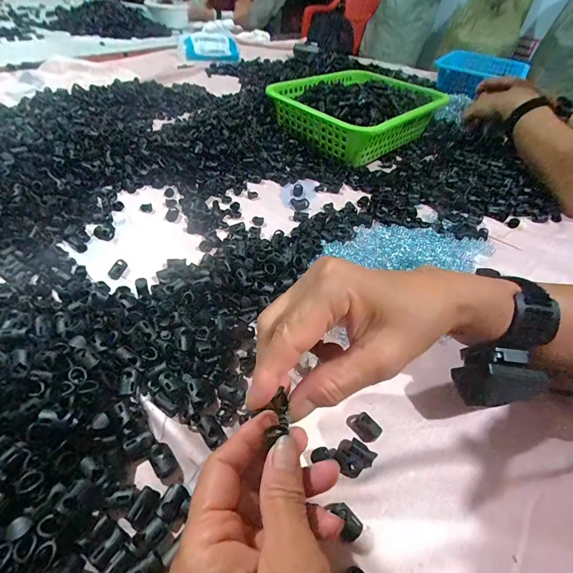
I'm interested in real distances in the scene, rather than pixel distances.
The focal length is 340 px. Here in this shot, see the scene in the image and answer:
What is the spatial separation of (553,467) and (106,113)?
0.741 m

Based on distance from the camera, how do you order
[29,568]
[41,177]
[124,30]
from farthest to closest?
[124,30] > [41,177] > [29,568]

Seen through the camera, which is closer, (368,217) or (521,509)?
(521,509)

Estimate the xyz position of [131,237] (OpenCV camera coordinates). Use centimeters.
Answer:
(-18.0, -5.7, 40.0)

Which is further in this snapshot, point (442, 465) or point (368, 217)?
point (368, 217)

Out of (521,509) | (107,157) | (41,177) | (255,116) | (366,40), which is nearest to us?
(521,509)

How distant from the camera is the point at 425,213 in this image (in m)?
0.475

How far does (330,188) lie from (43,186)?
14.30 inches

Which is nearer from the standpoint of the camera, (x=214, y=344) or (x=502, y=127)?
(x=214, y=344)

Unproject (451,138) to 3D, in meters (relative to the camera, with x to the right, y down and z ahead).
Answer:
(0.305, -0.272, 0.636)

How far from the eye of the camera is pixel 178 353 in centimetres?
27.7

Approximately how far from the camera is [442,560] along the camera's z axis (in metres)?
0.210

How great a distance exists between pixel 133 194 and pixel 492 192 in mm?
519

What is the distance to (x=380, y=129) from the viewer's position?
498 mm

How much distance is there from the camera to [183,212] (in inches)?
17.27

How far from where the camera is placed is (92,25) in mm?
1021

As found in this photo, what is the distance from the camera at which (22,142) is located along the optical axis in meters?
0.429

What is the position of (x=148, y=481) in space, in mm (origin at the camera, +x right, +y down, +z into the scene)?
(-89, 126, 222)

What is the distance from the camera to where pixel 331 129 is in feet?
1.667

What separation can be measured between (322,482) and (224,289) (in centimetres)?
18.3

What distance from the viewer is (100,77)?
72.5cm

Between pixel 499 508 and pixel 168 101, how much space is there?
2.542ft

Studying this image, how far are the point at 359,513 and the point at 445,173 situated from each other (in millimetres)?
515
